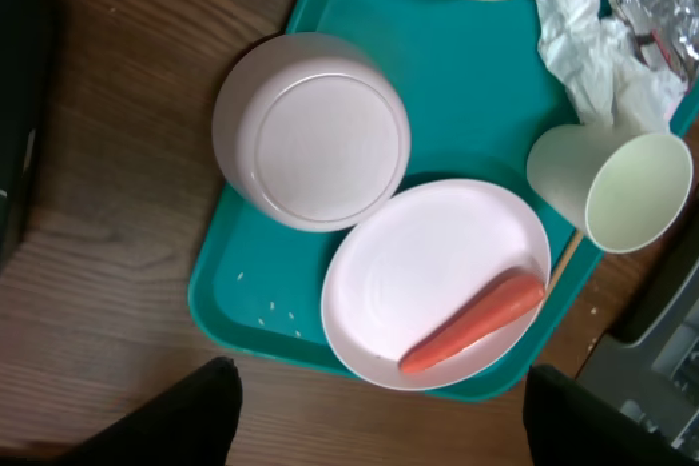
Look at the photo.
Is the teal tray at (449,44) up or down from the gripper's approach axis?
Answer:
Up.
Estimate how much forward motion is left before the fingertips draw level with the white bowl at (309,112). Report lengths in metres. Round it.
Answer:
0.15 m.
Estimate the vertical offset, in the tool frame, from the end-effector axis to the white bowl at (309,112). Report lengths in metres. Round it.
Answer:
Up 0.03 m.
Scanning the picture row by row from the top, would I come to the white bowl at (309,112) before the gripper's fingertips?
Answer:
Yes.
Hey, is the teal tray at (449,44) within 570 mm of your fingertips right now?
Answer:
Yes.
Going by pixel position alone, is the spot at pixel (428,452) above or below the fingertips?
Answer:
Below.
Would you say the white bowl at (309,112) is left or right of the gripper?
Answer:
Left.
